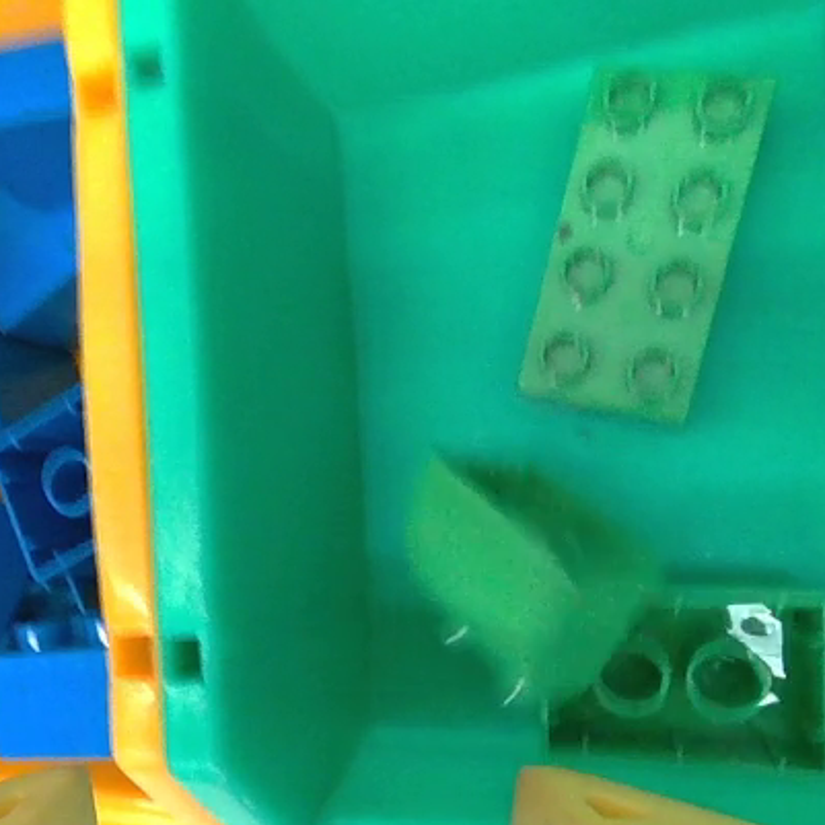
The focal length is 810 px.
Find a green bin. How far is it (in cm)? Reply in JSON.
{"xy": [237, 410], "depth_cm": 12.8}
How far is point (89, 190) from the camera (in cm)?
12.6
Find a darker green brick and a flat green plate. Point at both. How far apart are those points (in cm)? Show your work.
Darker green brick: at (710, 692), depth ≈ 14.4 cm
Flat green plate: at (651, 245), depth ≈ 14.8 cm
Gap across the image ≈ 8.2 cm
Depth gap = 14.8 - 14.4 = 0.4 cm
Distance = √(gap across the image² + depth gap²) = √(8.2² + 0.4²) = 8.2 cm
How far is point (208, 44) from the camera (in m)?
0.129
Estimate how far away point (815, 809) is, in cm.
12.9
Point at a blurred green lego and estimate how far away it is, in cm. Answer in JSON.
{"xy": [525, 577], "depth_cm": 14.1}
